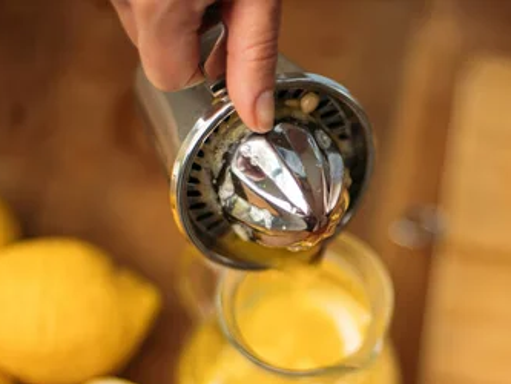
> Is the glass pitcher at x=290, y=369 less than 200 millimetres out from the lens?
no
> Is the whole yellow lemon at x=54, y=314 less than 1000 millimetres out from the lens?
yes
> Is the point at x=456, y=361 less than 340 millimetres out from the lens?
no
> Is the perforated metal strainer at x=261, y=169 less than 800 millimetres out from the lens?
yes
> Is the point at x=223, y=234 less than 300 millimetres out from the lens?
no
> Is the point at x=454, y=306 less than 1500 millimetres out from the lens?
yes
